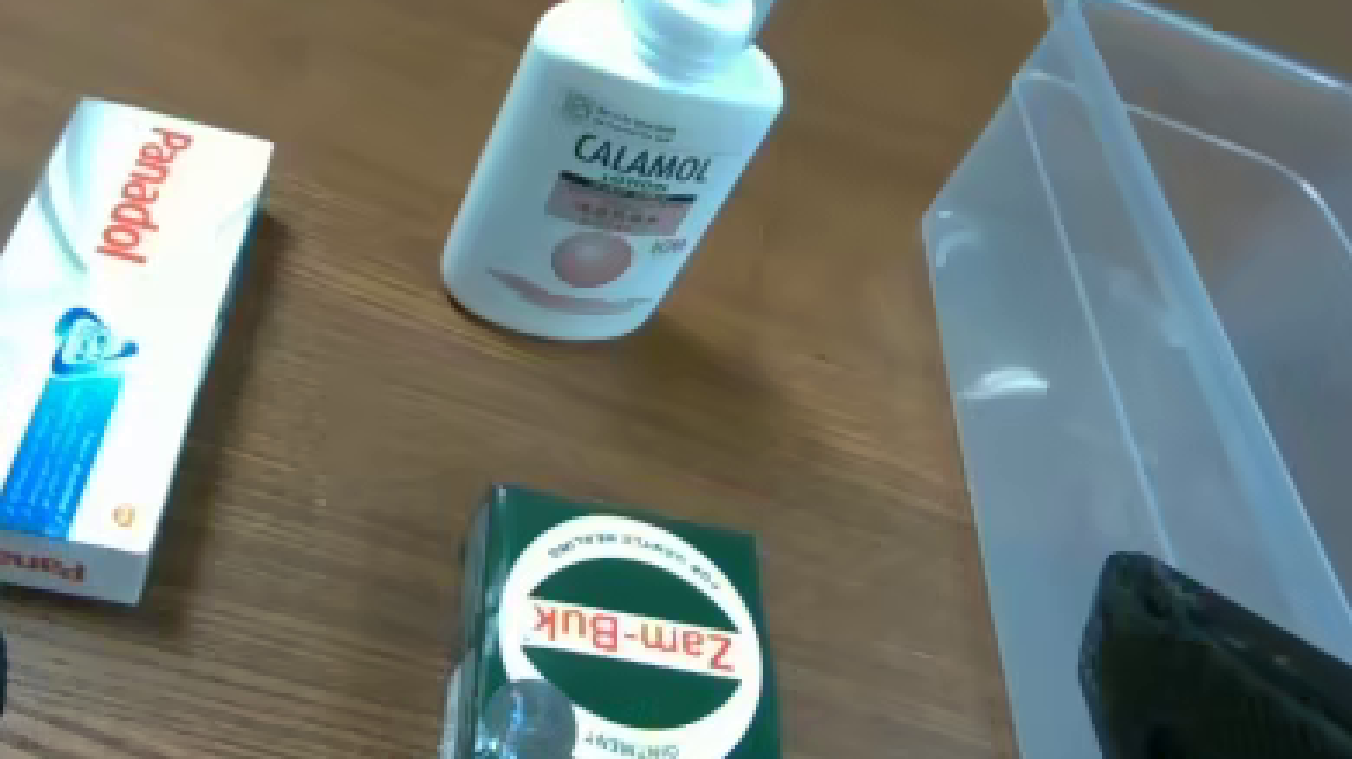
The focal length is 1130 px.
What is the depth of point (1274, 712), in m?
0.071
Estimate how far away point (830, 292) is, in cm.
36.6
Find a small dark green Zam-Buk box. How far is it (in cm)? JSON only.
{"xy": [611, 701], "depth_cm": 21.8}
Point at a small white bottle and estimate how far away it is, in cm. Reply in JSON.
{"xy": [643, 102], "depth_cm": 25.1}
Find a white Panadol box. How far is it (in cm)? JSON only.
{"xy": [29, 473], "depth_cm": 21.3}
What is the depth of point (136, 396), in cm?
23.1
